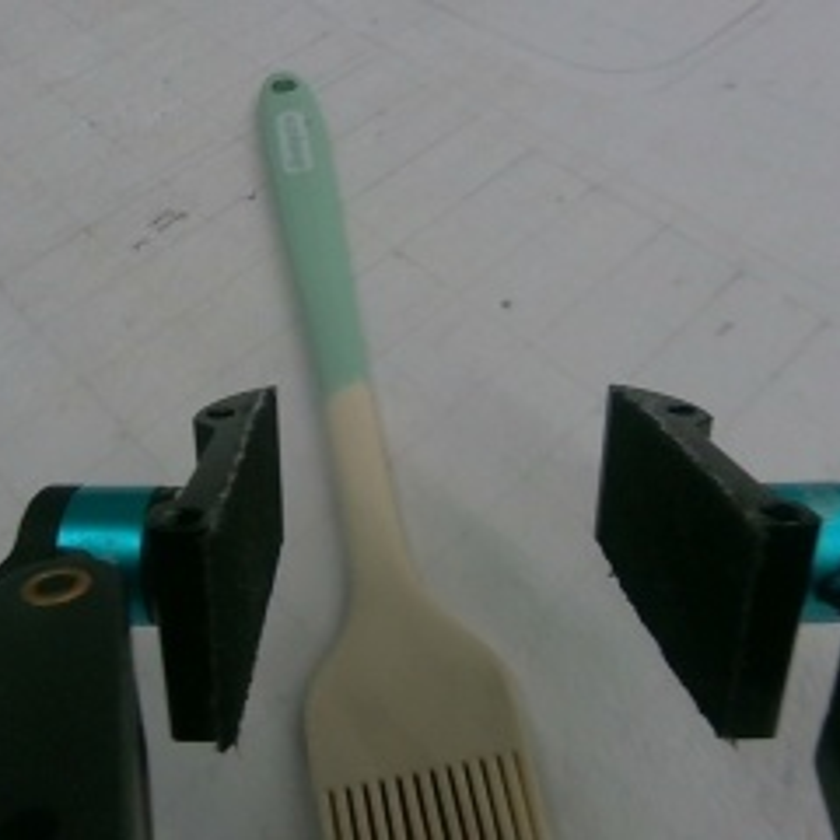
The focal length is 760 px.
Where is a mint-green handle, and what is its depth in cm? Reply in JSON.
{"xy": [295, 131], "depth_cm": 19.3}
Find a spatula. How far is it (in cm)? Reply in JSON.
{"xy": [418, 747], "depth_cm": 10.9}
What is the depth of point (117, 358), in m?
0.16
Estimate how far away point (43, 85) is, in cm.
21.4
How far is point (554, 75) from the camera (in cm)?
20.1
